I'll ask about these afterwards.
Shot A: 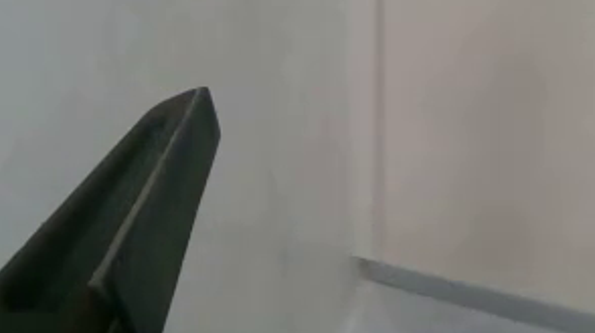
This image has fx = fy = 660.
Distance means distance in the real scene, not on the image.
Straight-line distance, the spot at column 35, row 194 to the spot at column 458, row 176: 0.542 m.
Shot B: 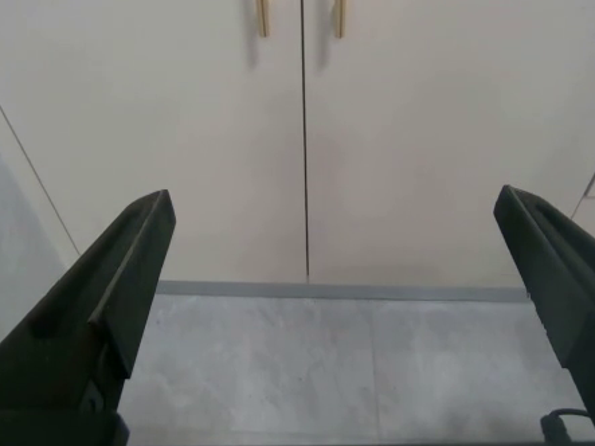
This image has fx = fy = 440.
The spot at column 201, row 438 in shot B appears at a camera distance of 0.717 m.
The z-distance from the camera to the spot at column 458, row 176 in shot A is 0.804 m.
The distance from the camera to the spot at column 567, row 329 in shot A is 0.966 m.
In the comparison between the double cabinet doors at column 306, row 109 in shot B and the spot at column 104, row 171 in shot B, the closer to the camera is the double cabinet doors at column 306, row 109 in shot B.
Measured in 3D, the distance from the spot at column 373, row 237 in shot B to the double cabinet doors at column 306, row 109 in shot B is 0.250 m.
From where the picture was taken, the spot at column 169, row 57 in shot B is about 0.507 m away.
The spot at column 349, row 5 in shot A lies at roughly 0.727 m from the camera.
